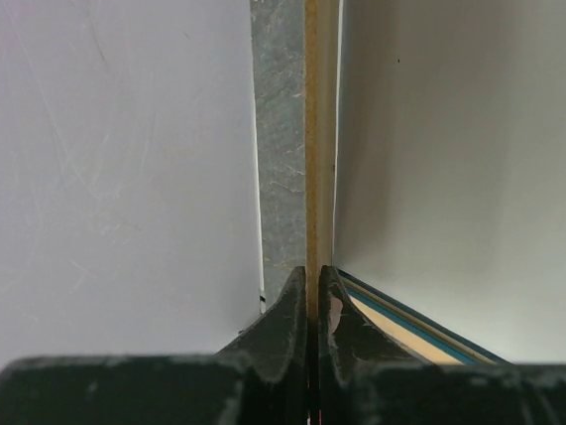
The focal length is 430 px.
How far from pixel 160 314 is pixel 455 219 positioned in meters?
0.443

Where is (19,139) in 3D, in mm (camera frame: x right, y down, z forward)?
(-275, -76, 473)

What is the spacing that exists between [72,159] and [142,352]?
274mm

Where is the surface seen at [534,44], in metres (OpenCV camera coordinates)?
(0.145, -0.097, 0.236)

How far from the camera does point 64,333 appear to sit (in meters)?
0.542

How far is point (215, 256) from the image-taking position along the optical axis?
630 millimetres

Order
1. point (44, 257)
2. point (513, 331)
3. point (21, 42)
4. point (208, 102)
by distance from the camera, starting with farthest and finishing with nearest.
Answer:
point (208, 102), point (44, 257), point (21, 42), point (513, 331)

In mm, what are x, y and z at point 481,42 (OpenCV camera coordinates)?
(126, -108, 263)

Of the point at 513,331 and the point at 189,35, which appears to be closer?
the point at 513,331

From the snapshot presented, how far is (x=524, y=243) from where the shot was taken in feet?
0.855

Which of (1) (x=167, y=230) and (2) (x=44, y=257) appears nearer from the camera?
(2) (x=44, y=257)

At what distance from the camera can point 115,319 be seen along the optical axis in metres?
0.573

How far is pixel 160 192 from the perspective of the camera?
1.852 ft

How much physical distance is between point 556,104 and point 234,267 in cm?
49.9

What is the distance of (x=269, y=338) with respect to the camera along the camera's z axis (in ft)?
0.279

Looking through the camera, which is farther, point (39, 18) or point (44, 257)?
point (44, 257)

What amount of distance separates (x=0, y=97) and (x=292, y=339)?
48.8 centimetres

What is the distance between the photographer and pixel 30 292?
51.1cm

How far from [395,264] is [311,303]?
0.898ft

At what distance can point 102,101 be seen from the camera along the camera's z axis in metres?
0.506

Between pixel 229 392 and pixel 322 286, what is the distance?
8.8 cm

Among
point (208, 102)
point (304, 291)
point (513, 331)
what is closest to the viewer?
point (304, 291)

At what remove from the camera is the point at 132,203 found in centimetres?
55.0
